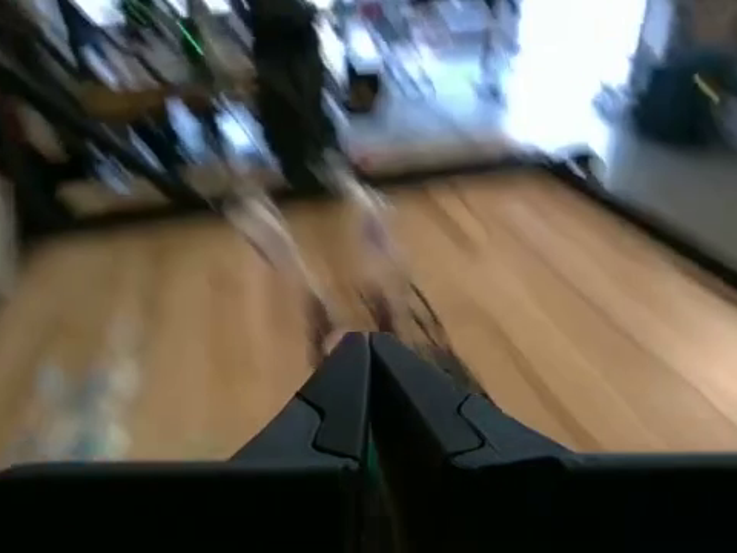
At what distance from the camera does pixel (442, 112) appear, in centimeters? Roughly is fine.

approximately 361 cm

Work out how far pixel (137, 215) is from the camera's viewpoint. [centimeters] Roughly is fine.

approximately 65 cm

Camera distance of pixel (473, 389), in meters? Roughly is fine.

approximately 0.39 m

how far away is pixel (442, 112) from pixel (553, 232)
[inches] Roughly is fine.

approximately 127 in

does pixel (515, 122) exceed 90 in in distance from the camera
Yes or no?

yes

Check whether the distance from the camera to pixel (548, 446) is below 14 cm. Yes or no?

yes

